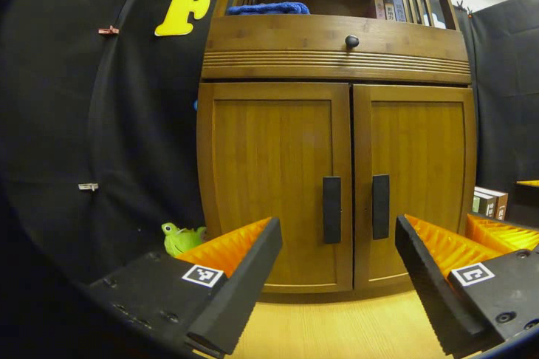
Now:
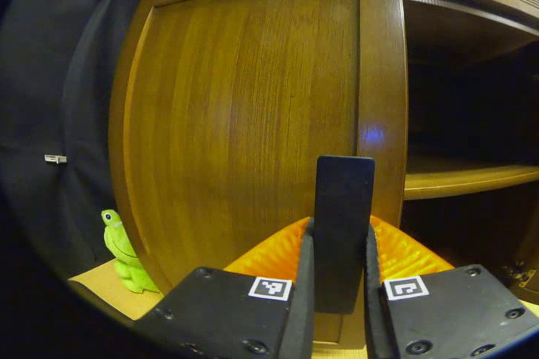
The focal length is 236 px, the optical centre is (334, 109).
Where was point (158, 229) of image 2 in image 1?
[232, 221]
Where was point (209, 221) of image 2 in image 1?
[267, 210]
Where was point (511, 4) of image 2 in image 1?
[432, 78]
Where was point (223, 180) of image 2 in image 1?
[275, 188]
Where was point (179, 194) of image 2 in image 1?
[249, 198]
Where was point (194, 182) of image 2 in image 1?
[259, 191]
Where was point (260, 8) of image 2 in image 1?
[284, 106]
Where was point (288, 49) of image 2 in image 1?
[301, 128]
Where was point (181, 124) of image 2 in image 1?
[249, 164]
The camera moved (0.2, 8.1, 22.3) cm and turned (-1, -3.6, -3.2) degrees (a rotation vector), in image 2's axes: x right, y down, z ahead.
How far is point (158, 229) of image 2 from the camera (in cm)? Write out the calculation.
Same point in image 1: (232, 221)
Lens distortion: too large to triangulate
Estimated depth: about 16.5 cm
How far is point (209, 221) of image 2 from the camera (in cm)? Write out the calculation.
Same point in image 1: (267, 210)
Lens distortion: too large to triangulate
Estimated depth: about 16.6 cm
